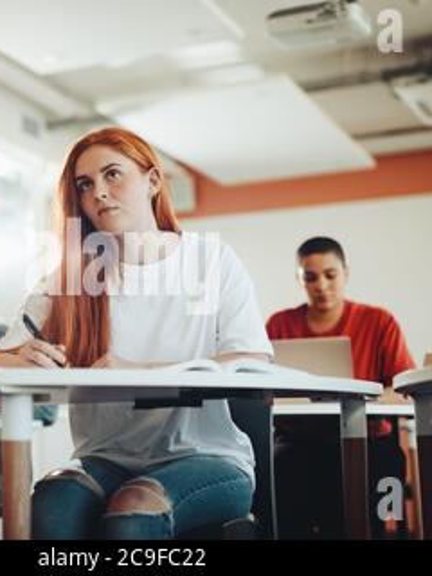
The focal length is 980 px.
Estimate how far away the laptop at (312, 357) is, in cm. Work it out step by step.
Endpoints: (273, 358), (352, 358)
True size: about 23.4 cm
Size in pixels = 352 - 273 = 79 px
Distance from the camera = focal length * true size / size in pixels = 980 * 23.4 / 79 = 290.3 cm
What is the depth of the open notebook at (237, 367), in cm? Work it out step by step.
Endpoints: (165, 367), (312, 374)
True size: about 21.8 cm
Size in pixels = sqrt((312 - 165)^2 + (374 - 367)^2) = 147 px
Distance from the camera = focal length * true size / size in pixels = 980 * 21.8 / 147 = 145.3 cm
